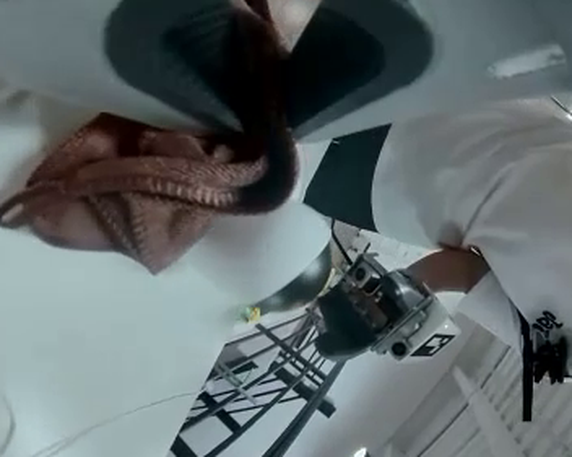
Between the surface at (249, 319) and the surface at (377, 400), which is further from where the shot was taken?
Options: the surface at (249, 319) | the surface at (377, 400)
the surface at (377, 400)
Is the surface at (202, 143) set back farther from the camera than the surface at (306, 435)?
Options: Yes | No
No
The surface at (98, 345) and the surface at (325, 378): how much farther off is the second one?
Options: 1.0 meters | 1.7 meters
1.7 meters
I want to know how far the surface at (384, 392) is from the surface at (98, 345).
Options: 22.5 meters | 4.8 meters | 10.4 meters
4.8 meters
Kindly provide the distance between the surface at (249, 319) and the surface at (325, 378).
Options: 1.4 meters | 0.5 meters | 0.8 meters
0.8 meters
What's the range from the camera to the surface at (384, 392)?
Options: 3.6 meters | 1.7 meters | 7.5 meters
3.6 meters
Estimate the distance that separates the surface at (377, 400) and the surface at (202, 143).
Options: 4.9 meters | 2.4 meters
4.9 meters
